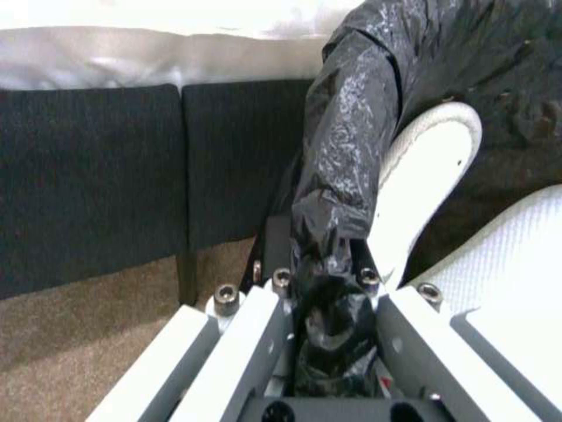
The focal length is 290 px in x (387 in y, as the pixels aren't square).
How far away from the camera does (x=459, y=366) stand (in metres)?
0.062

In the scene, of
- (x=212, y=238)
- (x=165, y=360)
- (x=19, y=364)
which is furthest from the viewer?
(x=19, y=364)

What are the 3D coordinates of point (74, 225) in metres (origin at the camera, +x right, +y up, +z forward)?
(-0.189, -0.012, 0.260)

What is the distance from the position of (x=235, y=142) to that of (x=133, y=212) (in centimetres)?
11.2

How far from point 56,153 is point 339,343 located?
0.245m

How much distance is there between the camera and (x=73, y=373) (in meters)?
0.444

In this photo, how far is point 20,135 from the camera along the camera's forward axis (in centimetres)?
20.9

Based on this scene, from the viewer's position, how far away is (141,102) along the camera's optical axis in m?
0.228

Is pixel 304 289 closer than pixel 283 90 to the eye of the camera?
Yes

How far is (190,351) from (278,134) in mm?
234

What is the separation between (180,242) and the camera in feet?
1.081

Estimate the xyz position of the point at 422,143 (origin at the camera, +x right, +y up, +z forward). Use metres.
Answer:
(0.090, 0.031, 0.181)

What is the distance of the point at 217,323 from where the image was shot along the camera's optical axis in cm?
8.6

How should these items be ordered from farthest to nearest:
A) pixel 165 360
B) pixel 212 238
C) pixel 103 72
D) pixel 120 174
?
pixel 212 238
pixel 120 174
pixel 103 72
pixel 165 360

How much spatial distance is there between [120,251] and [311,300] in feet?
0.896

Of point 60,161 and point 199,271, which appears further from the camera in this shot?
point 199,271

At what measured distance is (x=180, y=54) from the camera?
0.216 m

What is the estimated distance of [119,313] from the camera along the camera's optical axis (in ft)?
1.653

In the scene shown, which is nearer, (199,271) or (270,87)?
(270,87)

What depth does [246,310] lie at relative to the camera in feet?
0.266

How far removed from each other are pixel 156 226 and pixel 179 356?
253mm

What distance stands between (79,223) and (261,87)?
0.627 ft

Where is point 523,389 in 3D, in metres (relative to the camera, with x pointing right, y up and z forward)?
(0.052, -0.029, 0.061)
